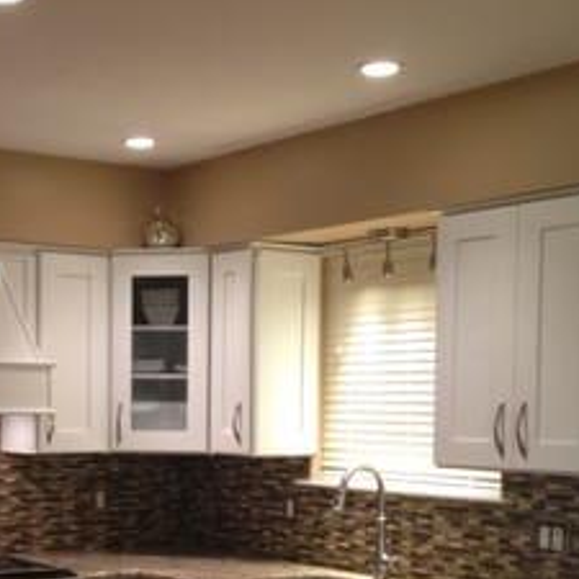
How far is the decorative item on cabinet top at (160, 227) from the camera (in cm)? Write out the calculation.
Edge pixels: (159, 207), (159, 249)
True span ≈ 17.1 cm
Span in pixels = 249 - 207 = 42 px
Focal length ≈ 1250 px
Depth = focal length * true span / span in pixels = 1250 * 17.1 / 42 = 508.9 cm
